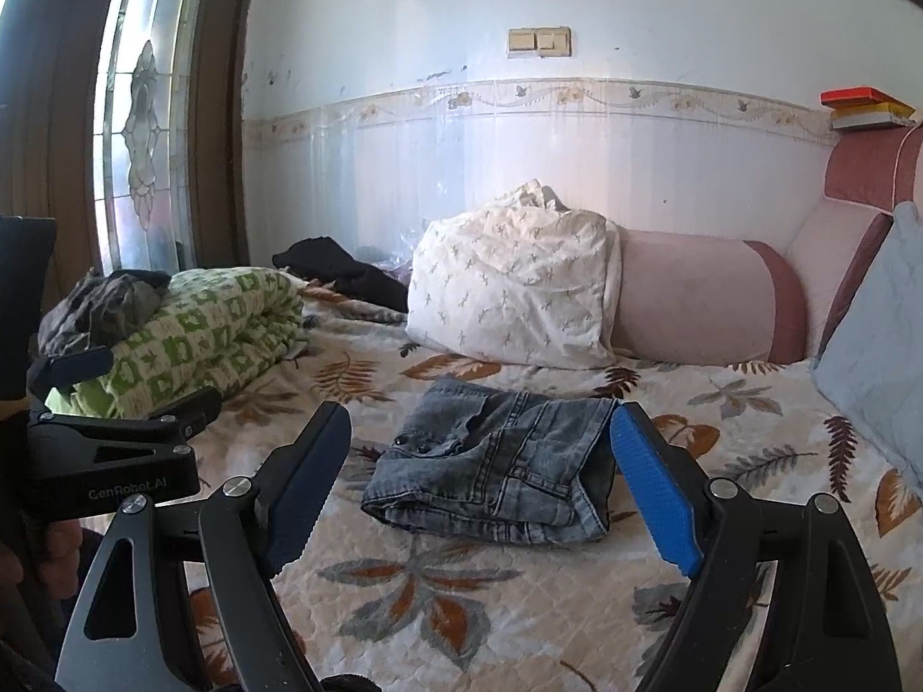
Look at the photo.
1. Answer true or false: the white pillow at (505, 283) would be the shorter one if set beside the jeans at (487, 464).
Options: false | true
false
2. If only a small patch of counter is free, is the white pillow at (505, 283) the worse one to put there rather than the jeans at (487, 464)?
Options: no | yes
yes
